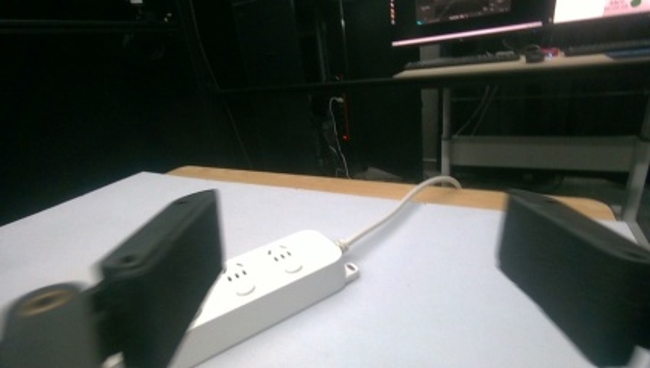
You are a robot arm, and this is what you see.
In terms of depth, which comes first from the camera: the surface at (479, 115) or the power strip seen at (264, 287)?
Answer: the power strip seen at (264, 287)
depth from camera for the surface at (393, 117)
Answer: 201 cm
Depth-wise, which is further back, the surface at (319, 72) or the surface at (595, 161)?
Answer: the surface at (319, 72)
What is the range offset of the surface at (422, 97) behind the surface at (428, 16)?
Answer: 42 cm
Estimate the camera's range to the surface at (164, 189).
Answer: 60 cm
Next, the distance between the power strip seen at (264, 287) and the surface at (393, 117).
Answer: 187 cm
What distance separates the surface at (595, 161) from the surface at (422, 97)?
Answer: 88 cm
How far is the surface at (428, 16) to the surface at (164, 189)?
Answer: 140 cm
